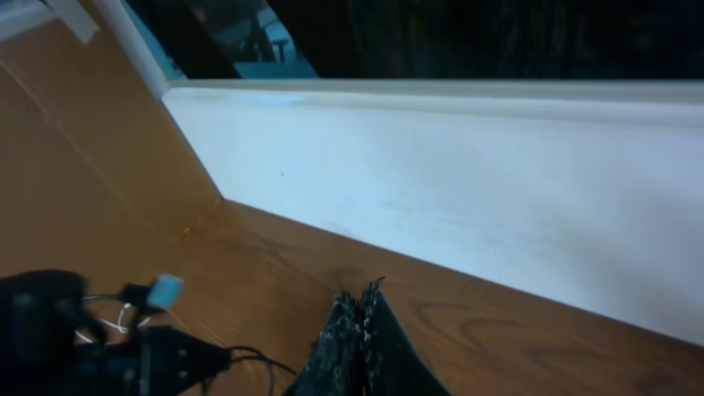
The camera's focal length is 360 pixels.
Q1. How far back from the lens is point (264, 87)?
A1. Roughly 27.8 in.

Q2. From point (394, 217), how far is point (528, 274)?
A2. That's roughly 10.0 in.

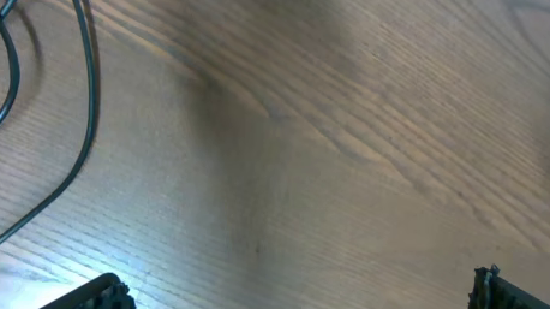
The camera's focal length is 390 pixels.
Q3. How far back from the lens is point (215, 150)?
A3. Roughly 13.1 in.

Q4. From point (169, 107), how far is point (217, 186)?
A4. That's roughly 3.0 in.

